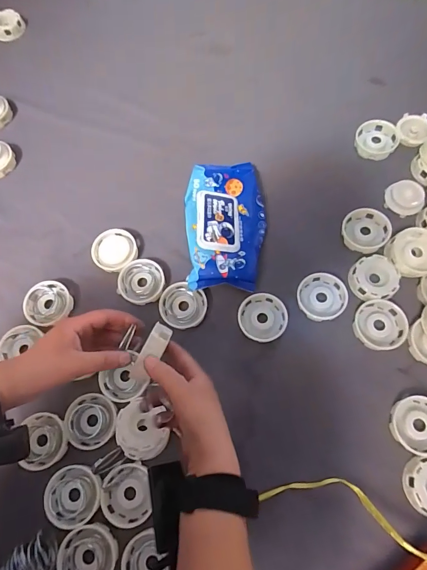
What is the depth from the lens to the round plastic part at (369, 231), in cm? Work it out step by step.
Edges: (341, 231), (392, 231)
Actual span across the view ≈ 7.2 cm
Apparent span = 392 − 341 = 51 px
Focal length ≈ 350 px
Depth = focal length × actual span / apparent span = 350 × 7.2 / 51 = 49.4 cm
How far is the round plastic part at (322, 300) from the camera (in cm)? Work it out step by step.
Edges: (296, 297), (348, 297)
Actual span across the view ≈ 6.9 cm
Apparent span = 348 − 296 = 52 px
Depth = focal length × actual span / apparent span = 350 × 6.9 / 52 = 46.4 cm
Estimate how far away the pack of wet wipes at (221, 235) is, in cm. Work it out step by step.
Edges: (245, 162), (245, 291)
Actual span across the view ≈ 18.2 cm
Apparent span = 291 − 162 = 129 px
Depth = focal length × actual span / apparent span = 350 × 18.2 / 129 = 49.4 cm
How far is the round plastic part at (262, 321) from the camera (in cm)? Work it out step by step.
Edges: (237, 318), (288, 318)
Actual span across the view ≈ 6.7 cm
Apparent span = 288 − 237 = 51 px
Depth = focal length × actual span / apparent span = 350 × 6.7 / 51 = 46.0 cm
